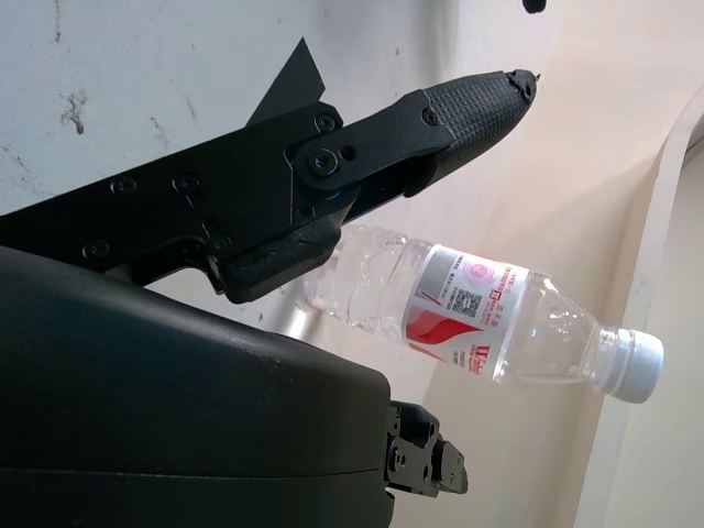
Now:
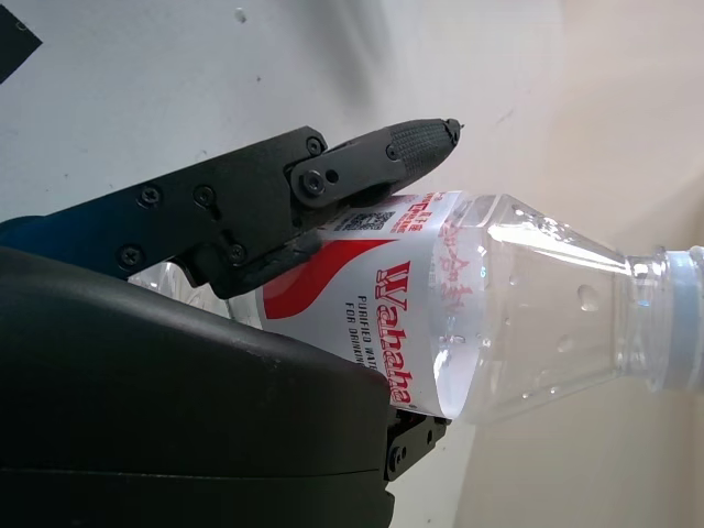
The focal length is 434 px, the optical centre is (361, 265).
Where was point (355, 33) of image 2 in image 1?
[443, 41]
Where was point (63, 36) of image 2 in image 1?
[330, 72]
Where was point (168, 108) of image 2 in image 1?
[356, 112]
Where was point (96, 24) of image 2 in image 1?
[341, 61]
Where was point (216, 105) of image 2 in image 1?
[374, 107]
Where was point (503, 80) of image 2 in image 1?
[515, 64]
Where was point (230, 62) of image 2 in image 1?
[385, 75]
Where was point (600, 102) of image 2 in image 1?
[578, 82]
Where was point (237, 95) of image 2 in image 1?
[383, 98]
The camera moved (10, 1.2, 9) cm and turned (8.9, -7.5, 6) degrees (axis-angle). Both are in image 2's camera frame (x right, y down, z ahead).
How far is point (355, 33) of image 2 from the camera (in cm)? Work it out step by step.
Same point in image 1: (443, 41)
Lens distortion: small
Corrected for the turn = (443, 41) rotated by (-8.9, 7.5, -6) degrees = (476, 106)
Shift in x = 476 - 355 = 121 px
Pixels from centre = 476 - 361 = 115 px
Depth = (focal length · move right - pixels from centre · move ahead) / shift = (434 · 10 - 115 · 9) / 121 = (4340 - 1035) / 121 = 3305 / 121 = 27.3 cm
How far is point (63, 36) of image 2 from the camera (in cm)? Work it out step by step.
Same point in image 1: (330, 72)
Lens distortion: small
Corrected for the turn = (330, 72) rotated by (-8.9, 7.5, -6) degrees = (372, 150)
Shift in x = 372 - 63 = 309 px
Pixels from centre = 372 - 361 = 11 px
Depth = (focal length · move right - pixels from centre · move ahead) / shift = (434 · 10 - 11 · 9) / 309 = (4340 - 99) / 309 = 4241 / 309 = 13.7 cm
